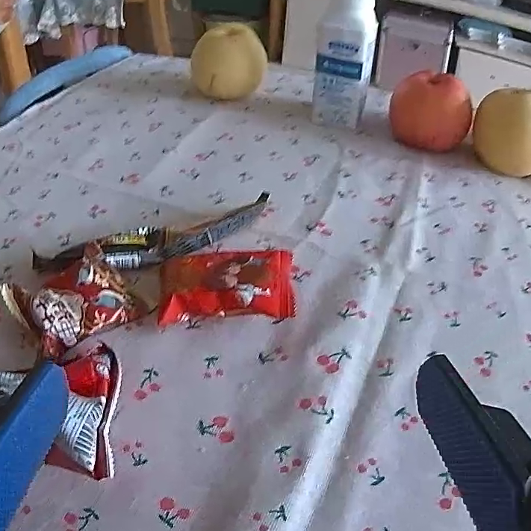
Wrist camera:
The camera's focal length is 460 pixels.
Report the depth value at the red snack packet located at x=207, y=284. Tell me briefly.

The camera sees the red snack packet located at x=207, y=284 at a depth of 0.236m.

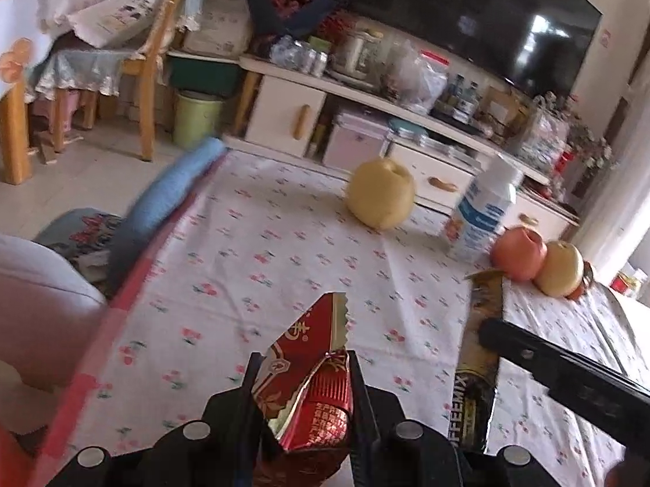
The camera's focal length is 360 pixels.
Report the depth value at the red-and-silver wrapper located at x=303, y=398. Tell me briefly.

The camera sees the red-and-silver wrapper located at x=303, y=398 at a depth of 0.087m.

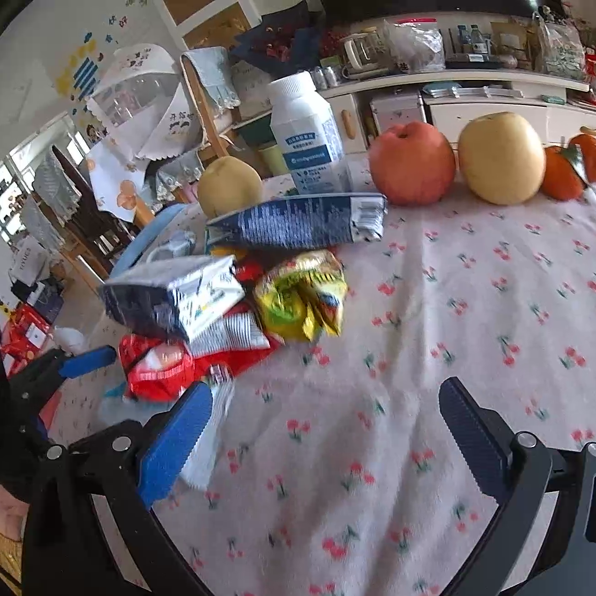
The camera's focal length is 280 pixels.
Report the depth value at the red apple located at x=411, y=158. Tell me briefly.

The camera sees the red apple located at x=411, y=158 at a depth of 0.189m.

